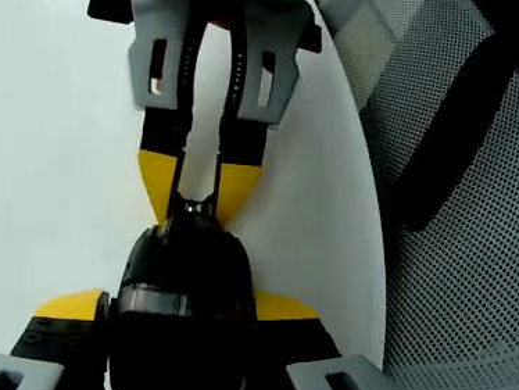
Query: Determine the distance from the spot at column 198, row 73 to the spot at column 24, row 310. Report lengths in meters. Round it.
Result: 0.22 m
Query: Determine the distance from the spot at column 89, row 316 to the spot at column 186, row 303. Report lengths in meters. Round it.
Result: 0.04 m
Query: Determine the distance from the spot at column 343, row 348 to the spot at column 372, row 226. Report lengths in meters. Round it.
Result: 0.09 m
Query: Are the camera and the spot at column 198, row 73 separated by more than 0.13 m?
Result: yes
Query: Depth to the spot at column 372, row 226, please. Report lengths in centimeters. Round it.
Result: 21 cm
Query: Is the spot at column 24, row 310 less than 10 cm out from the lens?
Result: no
